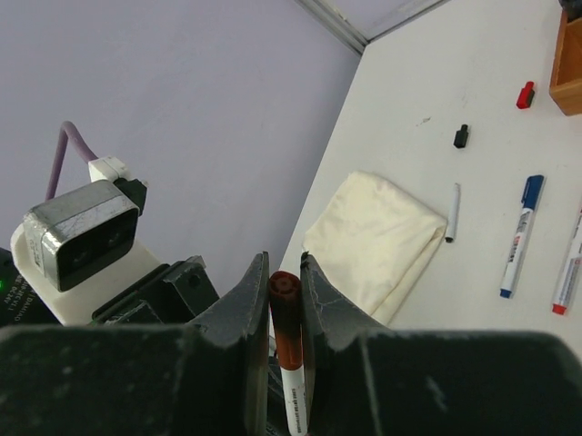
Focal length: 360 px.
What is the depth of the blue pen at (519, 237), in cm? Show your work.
Actual size: about 13.9 cm
Endpoints: (504, 297), (536, 175)
Apparent size = sqrt((536 - 504)^2 + (297 - 175)^2) = 126 px
Distance = focal length * actual size / apparent size = 360 * 13.9 / 126 = 39.7 cm
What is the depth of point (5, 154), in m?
0.565
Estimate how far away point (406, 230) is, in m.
0.494
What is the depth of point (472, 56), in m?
0.550
